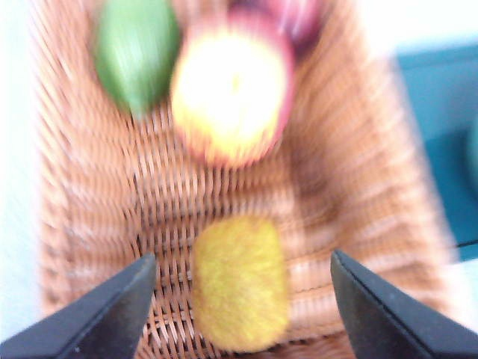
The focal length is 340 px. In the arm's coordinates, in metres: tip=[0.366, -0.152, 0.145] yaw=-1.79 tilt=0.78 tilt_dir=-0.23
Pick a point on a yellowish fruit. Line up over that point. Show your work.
Yellowish fruit: pixel (240, 283)
Where the gripper would land: (245, 282)
Offset right in the image ≈ -0.003 m
Offset up in the image ≈ -0.001 m
Image right, in the arm's axes = (cos(yaw), sin(yaw)) = (cos(-1.79), sin(-1.79)) = (-0.217, -0.976)
Image up, in the arm's axes = (-sin(yaw), cos(yaw)) = (0.976, -0.217)
Move = offset right × image right + offset up × image up = -0.003 × (-0.217, -0.976) + (-0.001) × (0.976, -0.217) = (0.000, 0.003) m
New position = tip + move = (0.366, -0.152) + (0.000, 0.003) = (0.366, -0.149) m
Length of the move = √(0.000² + 0.003²) = 0.003 m
Lined up to begin with (within 0.02 m)? 0.003 < 0.02, so yes
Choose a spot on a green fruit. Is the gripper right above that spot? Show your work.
Green fruit: pixel (136, 53)
Where the gripper would land: (245, 282)
Offset right in the image ≈ -0.067 m
Offset up in the image ≈ 0.133 m
Image right, in the arm's axes = (cos(yaw), sin(yaw)) = (cos(-1.79), sin(-1.79)) = (-0.217, -0.976)
Image up, in the arm's axes = (-sin(yaw), cos(yaw)) = (0.976, -0.217)
Move = offset right × image right + offset up × image up = -0.067 × (-0.217, -0.976) + 0.133 × (0.976, -0.217) = (0.144, 0.037) m
New position = tip + move = (0.366, -0.152) + (0.144, 0.037) = (0.510, -0.115) m
Length of the move = √(0.144² + 0.037²) = 0.149 m
Lined up (within 0.02 m)? 0.149 ≥ 0.02, so no
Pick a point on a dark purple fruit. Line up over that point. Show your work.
Dark purple fruit: pixel (299, 19)
Where the gripper would land: (245, 282)
Offset right in the image ≈ 0.033 m
Offset up in the image ≈ 0.155 m
Image right, in the arm's axes = (cos(yaw), sin(yaw)) = (cos(-1.79), sin(-1.79)) = (-0.217, -0.976)
Image up, in the arm's axes = (-sin(yaw), cos(yaw)) = (0.976, -0.217)
Move = offset right × image right + offset up × image up = 0.033 × (-0.217, -0.976) + 0.155 × (0.976, -0.217) = (0.144, -0.066) m
New position = tip + move = (0.366, -0.152) + (0.144, -0.066) = (0.510, -0.218) m
Length of the move = √(0.144² + (-0.066)²) = 0.158 m
Lined up to begin with (within 0.02 m)? 0.158 ≥ 0.02, so no
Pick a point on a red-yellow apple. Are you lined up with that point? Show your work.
Red-yellow apple: pixel (232, 97)
Where the gripper would land: (245, 282)
Offset right in the image ≈ -0.008 m
Offset up in the image ≈ 0.094 m
Image right, in the arm's axes = (cos(yaw), sin(yaw)) = (cos(-1.79), sin(-1.79)) = (-0.217, -0.976)
Image up, in the arm's axes = (-sin(yaw), cos(yaw)) = (0.976, -0.217)
Move = offset right × image right + offset up × image up = -0.008 × (-0.217, -0.976) + 0.094 × (0.976, -0.217) = (0.093, -0.013) m
New position = tip + move = (0.366, -0.152) + (0.093, -0.013) = (0.459, -0.165) m
Length of the move = √(0.093² + (-0.013)²) = 0.094 m
Lined up (within 0.02 m)? 0.094 ≥ 0.02, so no
